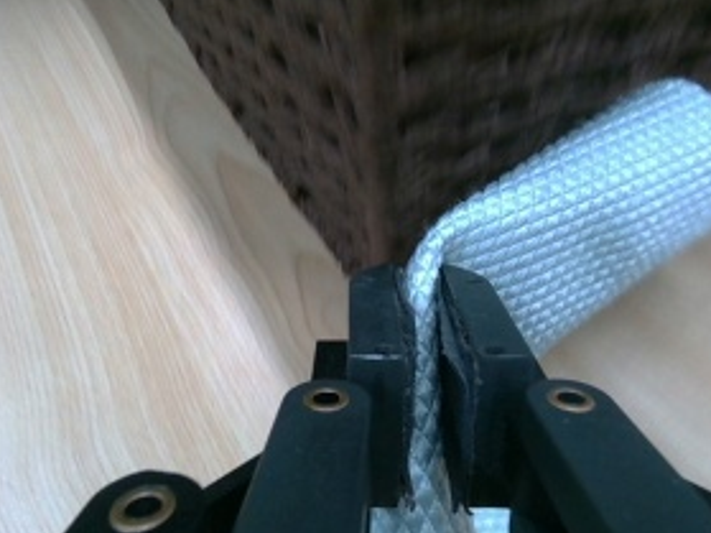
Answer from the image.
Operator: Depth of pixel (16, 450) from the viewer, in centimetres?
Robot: 15
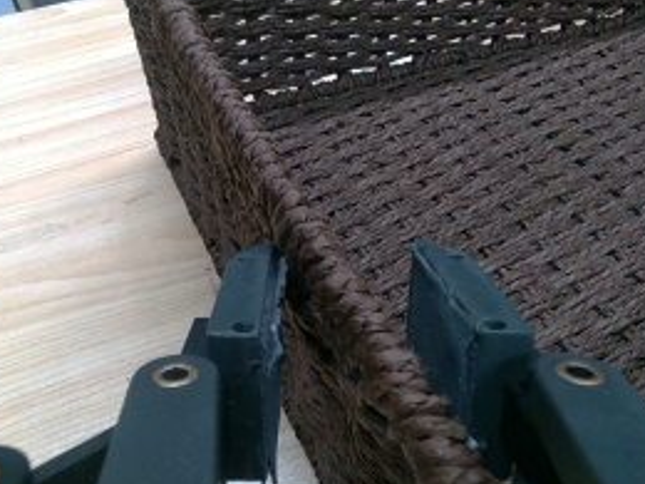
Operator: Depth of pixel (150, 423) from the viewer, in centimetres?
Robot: 6
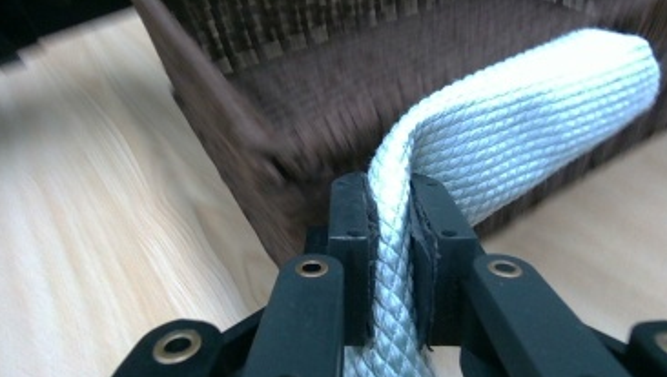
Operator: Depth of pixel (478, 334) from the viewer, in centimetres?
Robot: 7
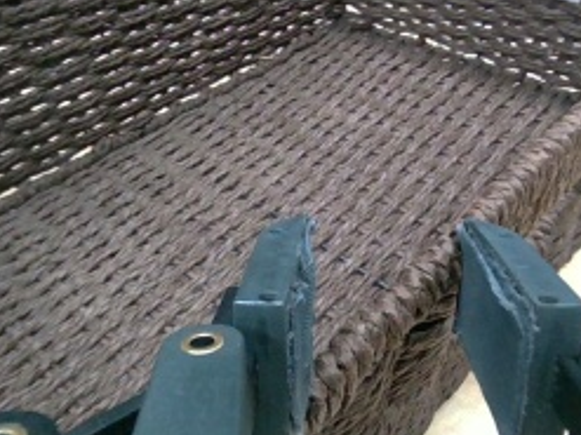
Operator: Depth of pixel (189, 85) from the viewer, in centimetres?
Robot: 33
